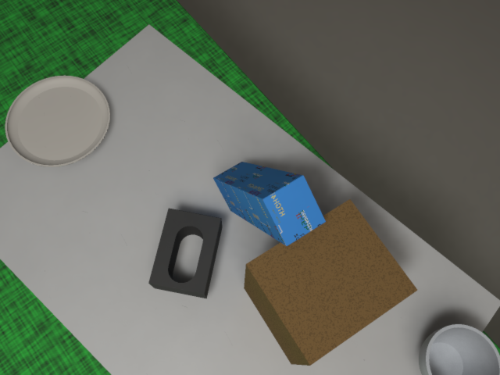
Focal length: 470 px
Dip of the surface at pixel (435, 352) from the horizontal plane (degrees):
0 deg
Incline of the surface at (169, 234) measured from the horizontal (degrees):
0 deg
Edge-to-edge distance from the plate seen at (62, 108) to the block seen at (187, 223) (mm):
138 millimeters
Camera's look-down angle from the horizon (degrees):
70 deg
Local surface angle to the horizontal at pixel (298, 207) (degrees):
31 deg
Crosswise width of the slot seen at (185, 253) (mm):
32 millimeters
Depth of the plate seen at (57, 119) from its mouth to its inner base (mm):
8 millimeters
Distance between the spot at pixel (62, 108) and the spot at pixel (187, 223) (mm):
253 millimeters
